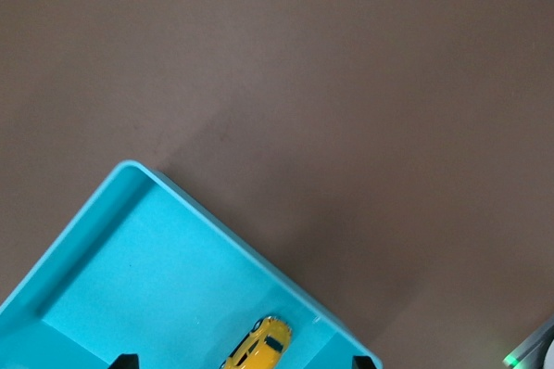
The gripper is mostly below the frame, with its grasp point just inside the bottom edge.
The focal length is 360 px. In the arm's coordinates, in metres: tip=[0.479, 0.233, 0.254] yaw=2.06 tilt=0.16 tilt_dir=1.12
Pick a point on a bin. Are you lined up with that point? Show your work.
Bin: pixel (81, 270)
Going straight down, the gripper lands at: (239, 233)
Error right in the picture ≈ -0.175 m
Error up in the picture ≈ -0.030 m
Picture right, in the arm's axes = (cos(yaw), sin(yaw)) = (cos(2.06), sin(2.06)) = (-0.470, 0.883)
Picture up, in the arm's axes = (-sin(yaw), cos(yaw)) = (-0.883, -0.470)
Move = error right * picture right + error up * picture up = -0.175 * (-0.470, 0.883) + (-0.030) * (-0.883, -0.470) = (0.109, -0.140) m
Target = tip + move = (0.479, 0.233) + (0.109, -0.140) = (0.588, 0.093) m
Distance to move = sqrt(0.109^2 + (-0.140)^2) = 0.177 m
Lined up (within 0.02 m)? 0.177 >= 0.02, so no
